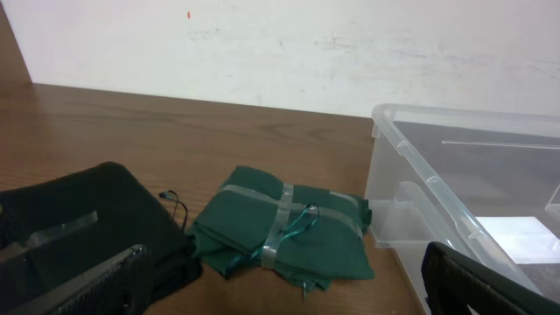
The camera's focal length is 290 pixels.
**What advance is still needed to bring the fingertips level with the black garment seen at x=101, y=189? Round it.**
0.17 m.

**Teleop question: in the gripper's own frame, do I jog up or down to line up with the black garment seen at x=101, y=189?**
Down.

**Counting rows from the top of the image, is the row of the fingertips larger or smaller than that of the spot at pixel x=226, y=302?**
Smaller.

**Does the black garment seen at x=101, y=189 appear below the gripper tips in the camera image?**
No.

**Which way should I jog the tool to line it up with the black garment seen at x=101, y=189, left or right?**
Left.

